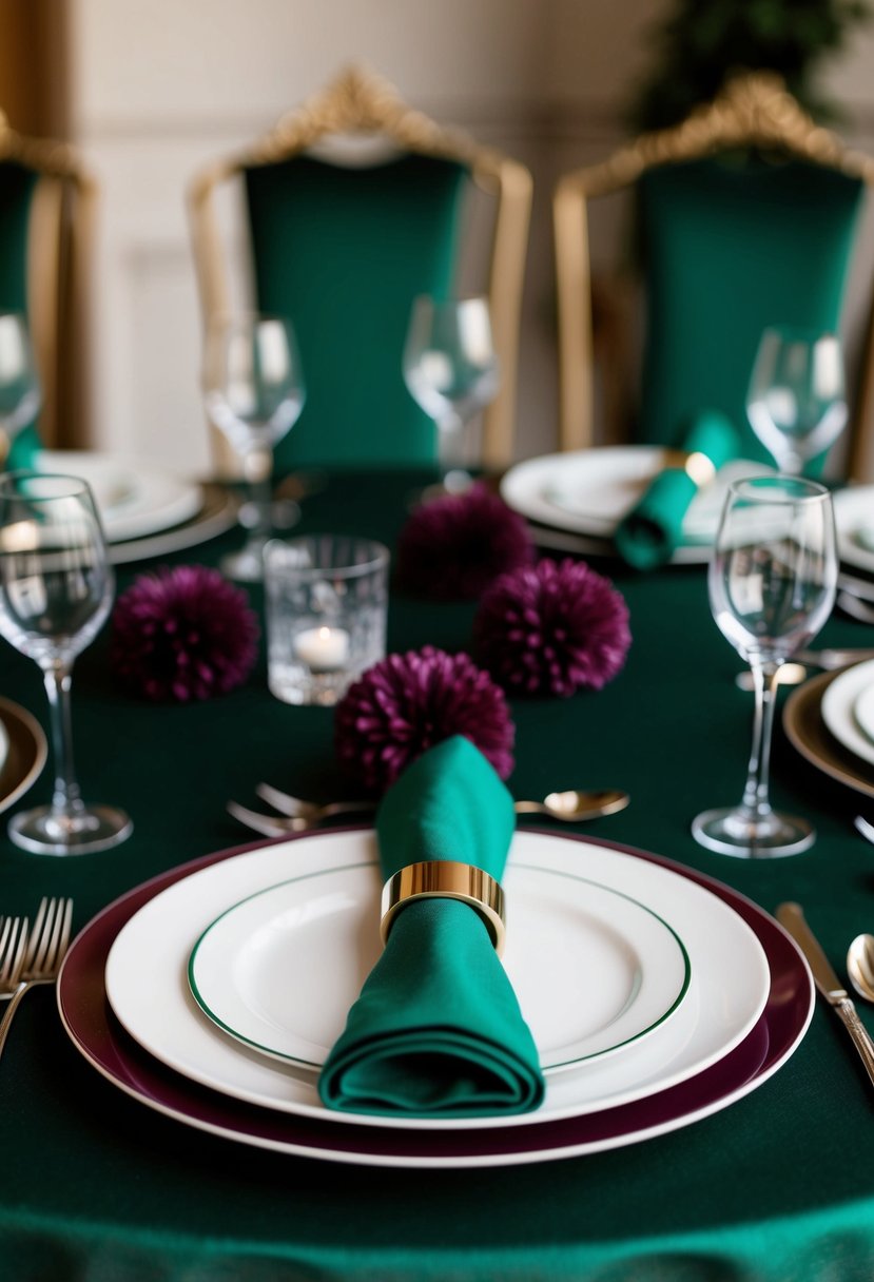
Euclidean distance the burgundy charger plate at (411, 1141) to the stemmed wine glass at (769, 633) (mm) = 400
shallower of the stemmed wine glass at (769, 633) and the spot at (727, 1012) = spot at (727, 1012)
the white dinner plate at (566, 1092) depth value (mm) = 901
